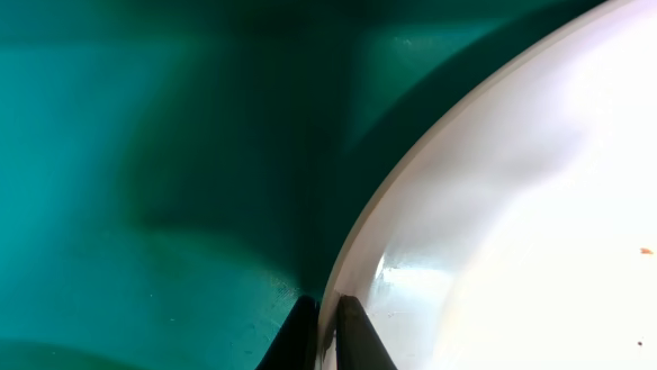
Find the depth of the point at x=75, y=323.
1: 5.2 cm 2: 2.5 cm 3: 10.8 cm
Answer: 3: 10.8 cm
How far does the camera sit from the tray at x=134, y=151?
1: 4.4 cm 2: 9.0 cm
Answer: 2: 9.0 cm
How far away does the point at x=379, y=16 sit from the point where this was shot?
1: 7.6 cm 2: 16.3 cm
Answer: 1: 7.6 cm
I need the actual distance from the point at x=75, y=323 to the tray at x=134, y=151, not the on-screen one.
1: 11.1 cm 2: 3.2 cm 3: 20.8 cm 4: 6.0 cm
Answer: 4: 6.0 cm
